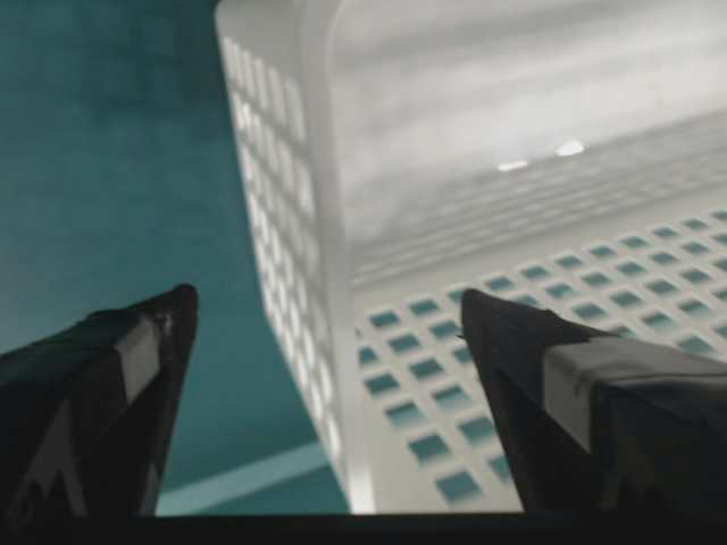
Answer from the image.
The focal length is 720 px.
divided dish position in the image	not in frame
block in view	nope
